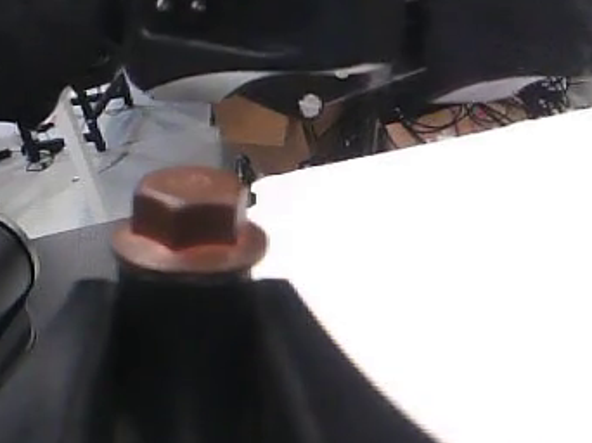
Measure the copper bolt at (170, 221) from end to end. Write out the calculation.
Actual size ≈ 1.6 cm
Edges: (128, 221), (250, 221)
Size in pixels = 250 − 128 = 122 px
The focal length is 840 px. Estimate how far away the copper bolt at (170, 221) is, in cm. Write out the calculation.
Depth = focal length × actual size ÷ size in pixels = 840 × 1.6 ÷ 122 = 11.0 cm
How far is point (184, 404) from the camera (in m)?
0.104
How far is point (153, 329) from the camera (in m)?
0.103
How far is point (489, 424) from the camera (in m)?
0.432
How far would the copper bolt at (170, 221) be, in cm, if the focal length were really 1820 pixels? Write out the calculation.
Depth = focal length × actual size ÷ size in pixels = 1820 × 1.6 ÷ 122 = 23.9 cm
